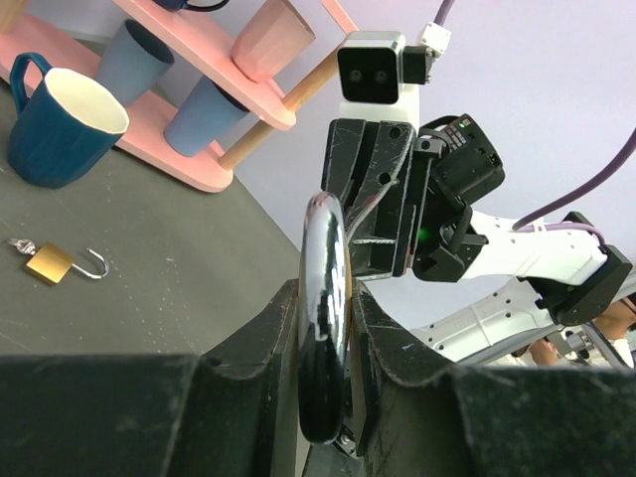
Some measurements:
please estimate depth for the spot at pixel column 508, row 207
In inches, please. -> I'd estimate 30.8 in.
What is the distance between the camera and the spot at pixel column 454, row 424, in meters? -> Roughly 0.030 m.
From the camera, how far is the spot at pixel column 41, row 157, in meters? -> I'd estimate 0.393 m.
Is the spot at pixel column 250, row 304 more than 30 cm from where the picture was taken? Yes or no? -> yes
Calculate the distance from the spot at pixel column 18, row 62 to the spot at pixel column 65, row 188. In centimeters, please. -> I'd say 13.5 cm.
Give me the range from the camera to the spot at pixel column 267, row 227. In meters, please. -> I'd say 0.790 m.
